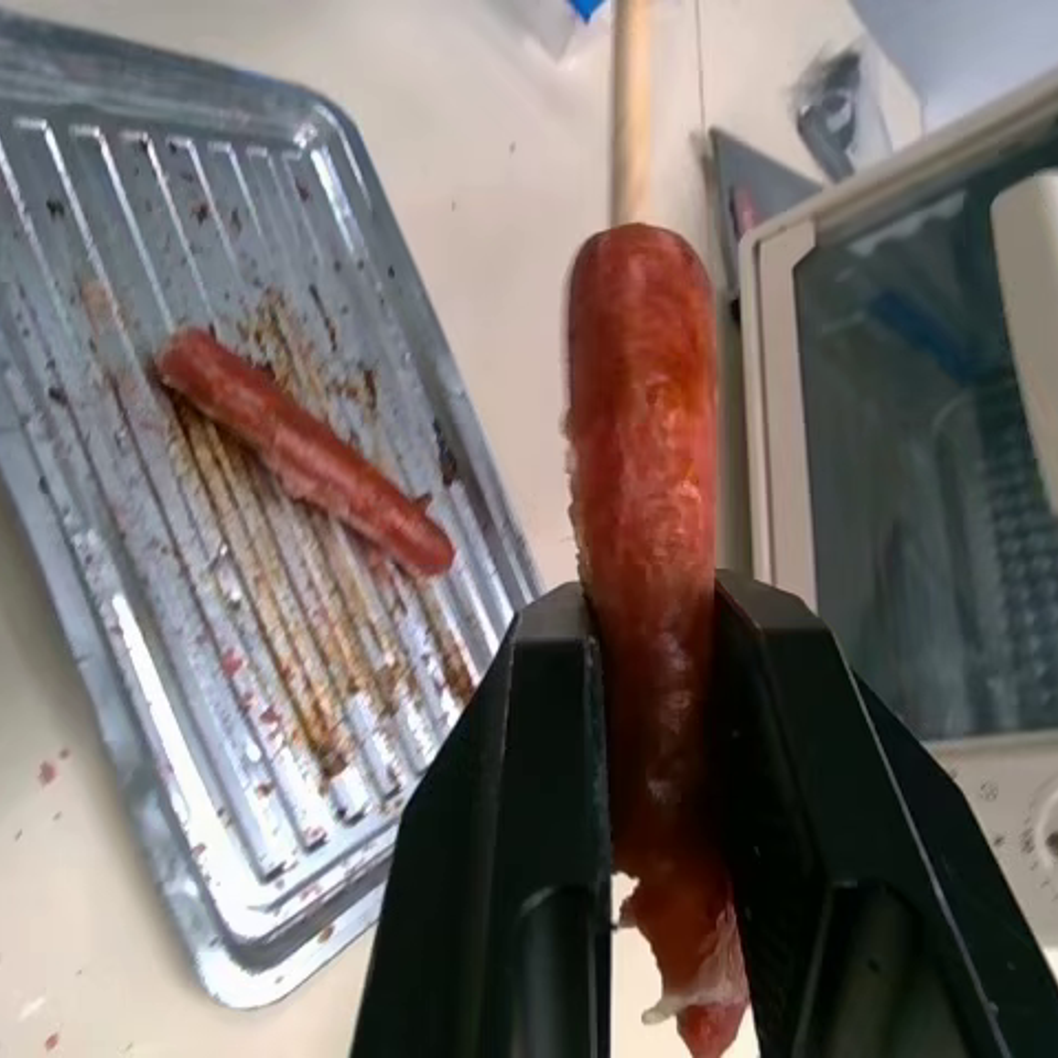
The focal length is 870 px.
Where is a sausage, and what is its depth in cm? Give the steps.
Pixel: (644, 441)
Endpoints: (632, 225), (672, 1015)
Size in pixels = sqrt((672 - 632)^2 + (1015 - 225)^2) = 791 px
True size: about 8.2 cm
Depth = focal length * true size / size in pixels = 870 * 8.2 / 791 = 9.0 cm
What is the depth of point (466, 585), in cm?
26.9
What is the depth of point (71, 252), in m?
0.20
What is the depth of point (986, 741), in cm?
28.5
